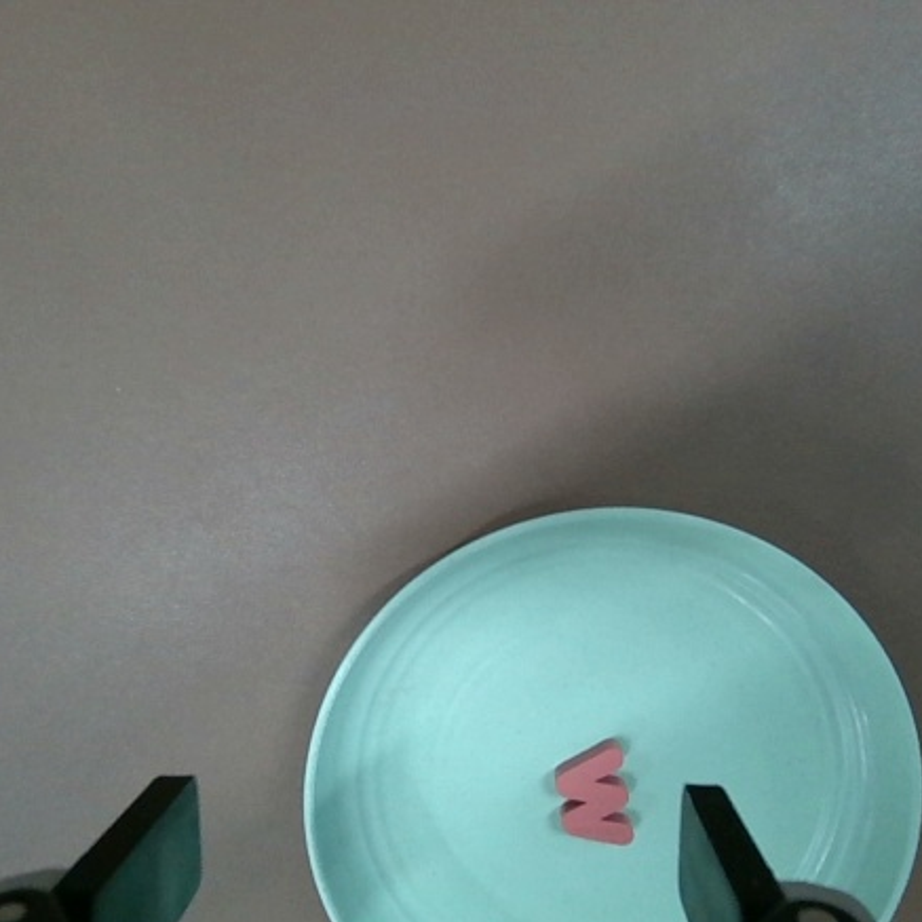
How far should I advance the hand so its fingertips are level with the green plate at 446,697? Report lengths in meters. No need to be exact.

Along the gripper's pointing direction, the green plate at 446,697 lies ahead of the fingertips by 0.12 meters.

